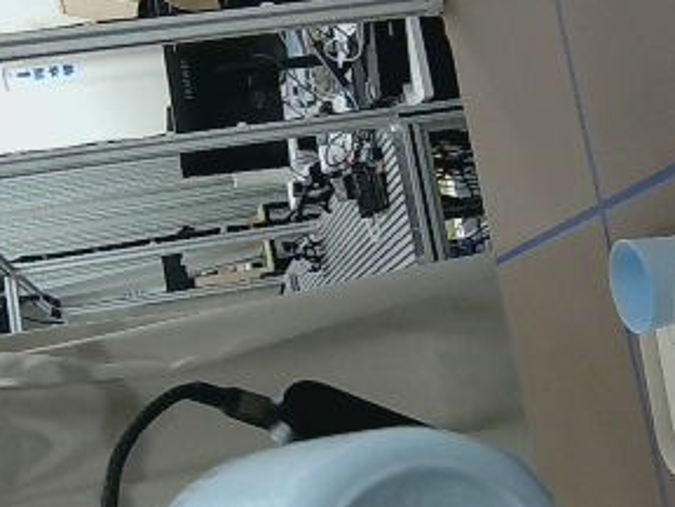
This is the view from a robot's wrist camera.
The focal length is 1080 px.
### If I'm looking through this camera, how far away is the surface at (530, 273) in m? Reply in plain English.
The camera sees the surface at (530, 273) at a depth of 1.36 m.

### What's the depth of the surface at (535, 315) in this frame in m? Reply in plain English.
The scene depth at the surface at (535, 315) is 1.37 m.

### The surface at (15, 43) is how far from the camera in m? Reply in plain English.
The surface at (15, 43) sits 1.45 m from the camera.

### what depth is the surface at (315, 360) at
[m] Reply in plain English.
Seen from the camera, the surface at (315, 360) lies at a depth of 2.01 m.

### How far from the surface at (315, 360) is the surface at (535, 315) in m? Reply in plain English.
The vector from the surface at (535, 315) to the surface at (315, 360) has a length of 0.72 m.

### How far into the scene is the surface at (423, 231), counting from the camera in m? Reply in plain English.
The surface at (423, 231) sits 2.13 m from the camera.

### Is the camera more than 4 m away from the surface at (282, 353)?
no

